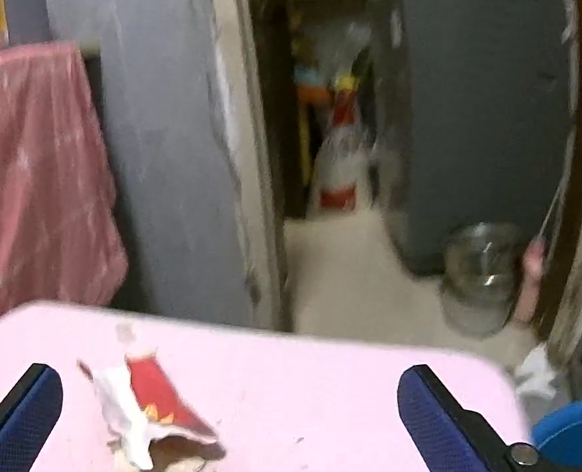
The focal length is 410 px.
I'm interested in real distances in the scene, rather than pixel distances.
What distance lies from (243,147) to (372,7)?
863 millimetres

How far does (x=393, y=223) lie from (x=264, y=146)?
28.23 inches

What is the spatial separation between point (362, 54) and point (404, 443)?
4.961ft

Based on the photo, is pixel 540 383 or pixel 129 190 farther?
pixel 540 383

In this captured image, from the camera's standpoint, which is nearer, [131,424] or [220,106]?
[131,424]

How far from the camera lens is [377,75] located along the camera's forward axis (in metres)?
1.283

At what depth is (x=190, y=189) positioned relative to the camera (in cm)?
70.6

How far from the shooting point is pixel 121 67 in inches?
23.90

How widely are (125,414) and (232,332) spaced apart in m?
0.113

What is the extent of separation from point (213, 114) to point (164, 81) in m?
0.100

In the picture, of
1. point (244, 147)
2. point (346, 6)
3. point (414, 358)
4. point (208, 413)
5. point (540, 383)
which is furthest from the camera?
point (346, 6)

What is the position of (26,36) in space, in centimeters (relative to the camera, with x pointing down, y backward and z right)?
(-29.9, -44.7, -36.9)

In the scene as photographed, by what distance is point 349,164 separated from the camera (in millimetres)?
1580

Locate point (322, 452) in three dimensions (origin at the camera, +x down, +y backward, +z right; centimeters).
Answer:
(12.1, -20.6, 2.1)

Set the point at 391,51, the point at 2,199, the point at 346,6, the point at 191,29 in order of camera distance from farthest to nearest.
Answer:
the point at 346,6 > the point at 391,51 > the point at 191,29 > the point at 2,199

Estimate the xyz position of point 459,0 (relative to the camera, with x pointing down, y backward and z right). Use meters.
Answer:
(-0.570, -0.819, 0.438)

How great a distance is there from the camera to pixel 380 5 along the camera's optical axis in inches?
41.67

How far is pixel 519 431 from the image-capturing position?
199mm

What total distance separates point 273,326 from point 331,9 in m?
1.404

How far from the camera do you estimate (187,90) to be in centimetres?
62.6

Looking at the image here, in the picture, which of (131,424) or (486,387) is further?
(486,387)

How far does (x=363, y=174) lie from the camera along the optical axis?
1605 millimetres

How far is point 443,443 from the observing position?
0.277ft
